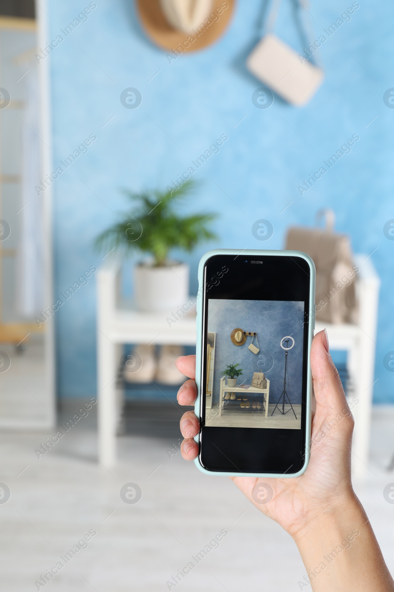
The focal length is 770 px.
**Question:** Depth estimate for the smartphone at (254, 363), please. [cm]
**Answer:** Roughly 51.5cm.

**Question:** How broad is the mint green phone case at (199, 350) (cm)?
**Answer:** Roughly 7.6cm.

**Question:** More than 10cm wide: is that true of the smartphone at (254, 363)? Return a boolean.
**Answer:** False

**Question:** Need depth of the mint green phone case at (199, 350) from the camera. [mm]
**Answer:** Roughly 519mm.

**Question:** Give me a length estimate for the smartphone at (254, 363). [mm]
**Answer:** Roughly 149mm.

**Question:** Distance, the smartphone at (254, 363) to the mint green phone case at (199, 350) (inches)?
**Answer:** Roughly 1.5in.

